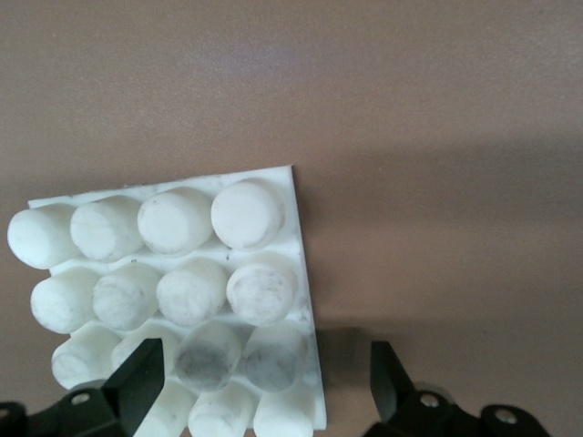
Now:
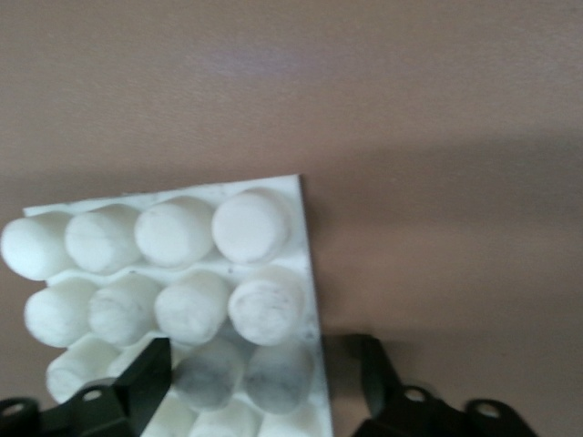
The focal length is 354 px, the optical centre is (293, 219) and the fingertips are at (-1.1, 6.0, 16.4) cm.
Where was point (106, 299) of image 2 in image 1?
[109, 286]
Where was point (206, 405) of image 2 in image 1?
[205, 385]
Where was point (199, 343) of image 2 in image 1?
[198, 325]
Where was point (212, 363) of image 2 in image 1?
[211, 345]
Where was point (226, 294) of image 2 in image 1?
[224, 279]
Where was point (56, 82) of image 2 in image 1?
[60, 79]
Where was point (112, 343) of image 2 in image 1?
[115, 328]
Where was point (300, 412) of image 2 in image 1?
[294, 390]
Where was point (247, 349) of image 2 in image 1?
[244, 333]
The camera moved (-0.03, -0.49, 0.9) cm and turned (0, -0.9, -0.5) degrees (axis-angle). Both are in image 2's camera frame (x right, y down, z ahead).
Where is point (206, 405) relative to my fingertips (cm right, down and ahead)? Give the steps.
Match in image 1: (205, 385)
Lens distortion: small
Without the rotation = (205, 385) rotated by (0, 0.9, 0.5) degrees = (209, 384)
Disparity in y = 384 - 405 = -21 px
Pixels from centre = 384 - 219 = 165 px
Depth = (focal length * move down - pixels from centre * move ahead) / disparity = (354 * (-0.49) - 165 * 0.9) / (-21) = (-173.46 - 148.5) / (-21) = -321.96 / (-21) = 15.3 cm
Right of the camera = (x - centre x) * depth / focal length = (206 - 293) * 15.3 / 354 = -3.8 cm
Down from the camera = (y - centre y) * depth / focal length = (405 - 219) * 15.3 / 354 = 8.0 cm
Offset = (right, down, depth) - fingertips = (-3.8, 8.0, 15.3) - (-1.1, 6.0, 16.4) = (-2.7, 2.0, -1.1) cm
Would the fingertips close on that exact spot? no
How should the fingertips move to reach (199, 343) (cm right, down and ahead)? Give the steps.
Match in image 1: (198, 325)
Lens distortion: small
Without the rotation = (198, 325) rotated by (0, 0.9, 0.5) degrees = (203, 324)
Disparity in y = 324 - 343 = -19 px
Pixels from centre = 324 - 219 = 105 px
Depth = (focal length * move down - pixels from centre * move ahead) / disparity = (354 * (-0.49) - 105 * 0.9) / (-19) = (-173.46 - 94.5) / (-19) = -267.96 / (-19) = 14.1 cm
Right of the camera = (x - centre x) * depth / focal length = (199 - 293) * 14.1 / 354 = -3.7 cm
Down from the camera = (y - centre y) * depth / focal length = (343 - 219) * 14.1 / 354 = 4.9 cm
Offset = (right, down, depth) - fingertips = (-3.7, 4.9, 14.1) - (-1.1, 6.0, 16.4) = (-2.6, -1.1, -2.3) cm
Would the fingertips close on that exact spot? maybe
